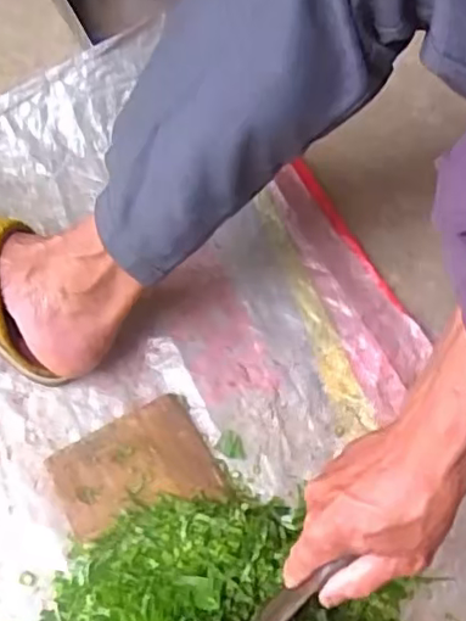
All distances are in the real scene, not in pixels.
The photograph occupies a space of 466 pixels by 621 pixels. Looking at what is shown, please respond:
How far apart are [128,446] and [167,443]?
33 millimetres

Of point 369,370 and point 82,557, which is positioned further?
point 369,370

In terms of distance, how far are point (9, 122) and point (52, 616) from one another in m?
0.466

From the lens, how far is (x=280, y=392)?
64.2 centimetres

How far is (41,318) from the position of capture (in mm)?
577

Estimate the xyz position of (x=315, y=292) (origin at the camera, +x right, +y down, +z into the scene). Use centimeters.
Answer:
(7.8, -1.7, 68.1)

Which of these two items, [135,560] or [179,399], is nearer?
[135,560]

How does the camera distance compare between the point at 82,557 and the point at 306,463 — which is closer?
the point at 82,557

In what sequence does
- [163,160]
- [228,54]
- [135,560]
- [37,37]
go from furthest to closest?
[37,37] → [135,560] → [163,160] → [228,54]

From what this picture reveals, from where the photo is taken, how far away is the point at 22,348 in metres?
0.598

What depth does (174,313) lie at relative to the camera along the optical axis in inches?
26.24

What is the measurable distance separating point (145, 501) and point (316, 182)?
1.141 ft

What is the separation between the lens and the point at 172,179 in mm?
492

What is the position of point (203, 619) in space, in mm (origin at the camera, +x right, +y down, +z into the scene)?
(-21, 221, 512)

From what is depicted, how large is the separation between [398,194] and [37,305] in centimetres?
38.3

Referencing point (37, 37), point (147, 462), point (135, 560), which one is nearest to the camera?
point (135, 560)

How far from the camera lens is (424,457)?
0.405 metres

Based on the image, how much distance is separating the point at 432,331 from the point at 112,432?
0.311m

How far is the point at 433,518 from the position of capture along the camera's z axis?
414 mm

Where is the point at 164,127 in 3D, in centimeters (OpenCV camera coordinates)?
(-4.6, -12.4, 47.7)

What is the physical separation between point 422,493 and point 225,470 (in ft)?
0.767

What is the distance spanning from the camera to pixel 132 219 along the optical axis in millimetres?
519

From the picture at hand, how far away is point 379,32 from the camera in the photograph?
0.416m
